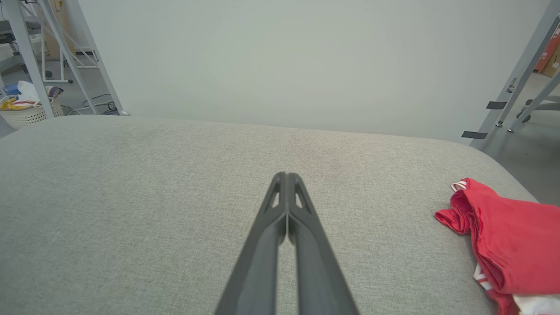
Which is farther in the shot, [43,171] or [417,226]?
[43,171]

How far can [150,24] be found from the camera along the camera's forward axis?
0.599 m

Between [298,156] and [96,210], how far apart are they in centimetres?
29.9

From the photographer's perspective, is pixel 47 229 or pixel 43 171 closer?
pixel 47 229

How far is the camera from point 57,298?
20.2 centimetres

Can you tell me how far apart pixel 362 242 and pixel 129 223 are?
0.279m

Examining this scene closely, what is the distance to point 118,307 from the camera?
0.651 feet

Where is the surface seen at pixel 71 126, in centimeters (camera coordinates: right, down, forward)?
(-47.1, -7.0, 48.0)

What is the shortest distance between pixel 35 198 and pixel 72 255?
0.142 m

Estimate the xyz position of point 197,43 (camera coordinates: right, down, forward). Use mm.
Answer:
(-228, -316, 607)

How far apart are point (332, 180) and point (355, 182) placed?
0.035 m

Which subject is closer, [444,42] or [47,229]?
[47,229]

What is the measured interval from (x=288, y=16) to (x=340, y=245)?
1.701 ft

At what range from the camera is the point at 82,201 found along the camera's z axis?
293mm

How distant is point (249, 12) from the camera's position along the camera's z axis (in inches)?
21.05

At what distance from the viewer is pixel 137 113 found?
2.658 ft

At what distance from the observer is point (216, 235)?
0.255 meters

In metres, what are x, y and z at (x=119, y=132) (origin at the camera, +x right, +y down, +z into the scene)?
(-0.327, -0.051, 0.442)

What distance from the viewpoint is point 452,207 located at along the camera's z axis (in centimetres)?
28.6

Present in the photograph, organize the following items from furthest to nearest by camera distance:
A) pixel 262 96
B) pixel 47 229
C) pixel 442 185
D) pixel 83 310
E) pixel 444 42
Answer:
pixel 262 96 → pixel 444 42 → pixel 442 185 → pixel 47 229 → pixel 83 310

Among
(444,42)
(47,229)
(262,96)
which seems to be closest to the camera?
(47,229)

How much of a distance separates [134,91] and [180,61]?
0.241 m

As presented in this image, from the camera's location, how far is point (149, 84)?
721 mm
